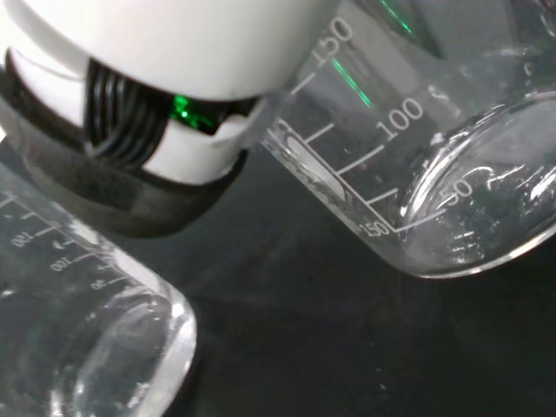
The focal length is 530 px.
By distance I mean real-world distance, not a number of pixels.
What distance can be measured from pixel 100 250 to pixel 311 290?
7.0 cm

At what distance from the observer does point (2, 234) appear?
15.0cm

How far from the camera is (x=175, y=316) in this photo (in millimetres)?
189

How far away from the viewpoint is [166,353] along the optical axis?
0.597ft

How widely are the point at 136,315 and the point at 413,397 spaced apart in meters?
0.096

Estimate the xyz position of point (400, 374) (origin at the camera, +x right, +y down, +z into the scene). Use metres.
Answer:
(0.031, 0.043, 0.138)

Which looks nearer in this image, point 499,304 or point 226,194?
point 499,304

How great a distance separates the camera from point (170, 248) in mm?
238

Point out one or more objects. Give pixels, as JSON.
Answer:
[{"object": "standing beaker", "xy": [82, 347]}]

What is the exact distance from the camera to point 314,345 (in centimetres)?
16.0

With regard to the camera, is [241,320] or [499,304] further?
[241,320]

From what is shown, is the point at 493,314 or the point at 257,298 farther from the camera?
the point at 257,298

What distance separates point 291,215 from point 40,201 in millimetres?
88

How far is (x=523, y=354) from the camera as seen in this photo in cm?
12.4

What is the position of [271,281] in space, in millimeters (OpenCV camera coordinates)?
(-3, 26, 188)

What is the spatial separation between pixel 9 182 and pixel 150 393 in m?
0.080

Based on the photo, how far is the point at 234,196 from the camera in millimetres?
236

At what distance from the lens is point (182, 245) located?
0.771 feet
